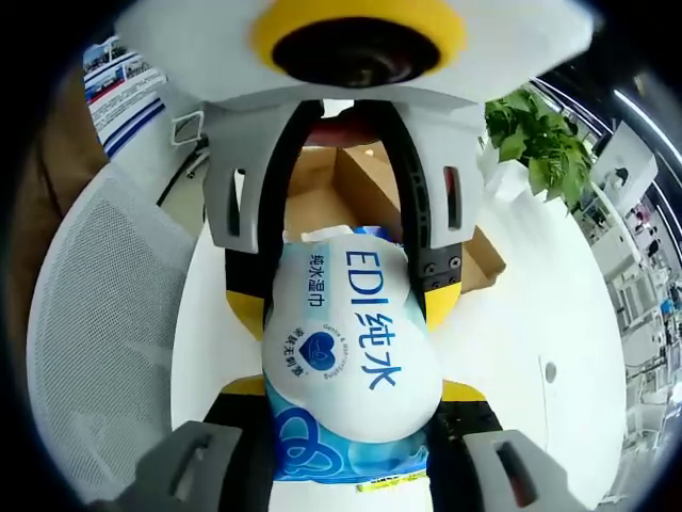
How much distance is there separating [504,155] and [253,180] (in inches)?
17.14

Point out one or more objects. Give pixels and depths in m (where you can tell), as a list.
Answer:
- open cardboard shoe box [357, 176]: 0.307 m
- pack [346, 352]: 0.081 m
- green plant [538, 133]
- chair [96, 320]

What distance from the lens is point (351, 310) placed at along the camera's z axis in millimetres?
93

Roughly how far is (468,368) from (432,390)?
0.765 ft

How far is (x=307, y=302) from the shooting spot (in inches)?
3.72

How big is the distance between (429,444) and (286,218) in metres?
0.339

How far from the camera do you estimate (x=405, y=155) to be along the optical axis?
0.070m

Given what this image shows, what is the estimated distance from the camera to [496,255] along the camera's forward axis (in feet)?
0.980

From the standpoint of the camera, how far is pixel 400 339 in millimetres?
88

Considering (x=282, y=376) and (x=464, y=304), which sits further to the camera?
(x=464, y=304)

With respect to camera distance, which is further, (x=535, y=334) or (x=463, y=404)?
(x=535, y=334)

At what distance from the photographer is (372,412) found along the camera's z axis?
0.226ft

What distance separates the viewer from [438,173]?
0.225 feet

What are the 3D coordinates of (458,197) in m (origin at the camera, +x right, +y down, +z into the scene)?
(0.040, -0.029, 0.075)

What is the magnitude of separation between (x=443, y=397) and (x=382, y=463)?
0.124 feet

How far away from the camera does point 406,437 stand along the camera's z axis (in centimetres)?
6.7

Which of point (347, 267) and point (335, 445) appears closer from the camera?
point (335, 445)

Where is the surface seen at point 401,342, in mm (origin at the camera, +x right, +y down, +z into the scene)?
(20, 27, 87)
